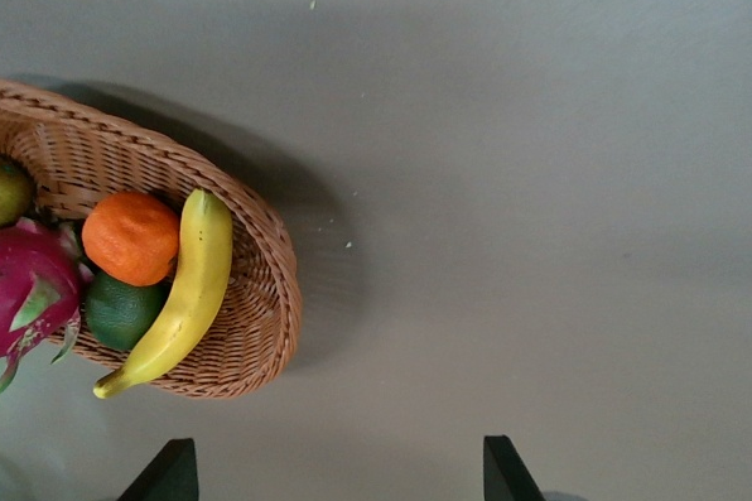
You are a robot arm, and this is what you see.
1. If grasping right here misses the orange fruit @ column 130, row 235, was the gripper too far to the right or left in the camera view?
right
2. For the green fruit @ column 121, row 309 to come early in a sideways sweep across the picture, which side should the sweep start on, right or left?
left
